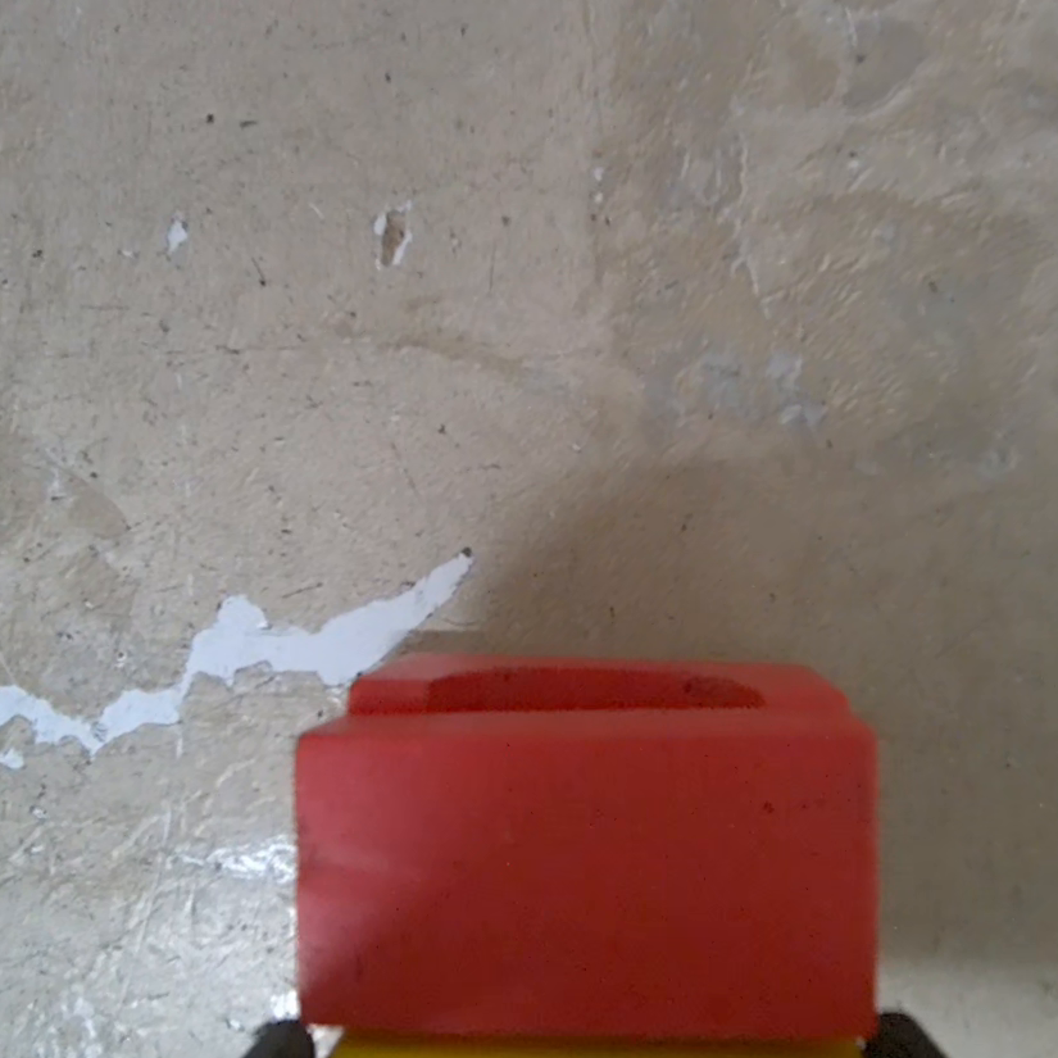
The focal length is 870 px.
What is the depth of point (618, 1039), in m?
0.090
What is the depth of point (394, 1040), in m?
0.091
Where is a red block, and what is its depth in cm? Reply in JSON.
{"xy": [589, 841], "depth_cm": 8.8}
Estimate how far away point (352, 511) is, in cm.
14.9
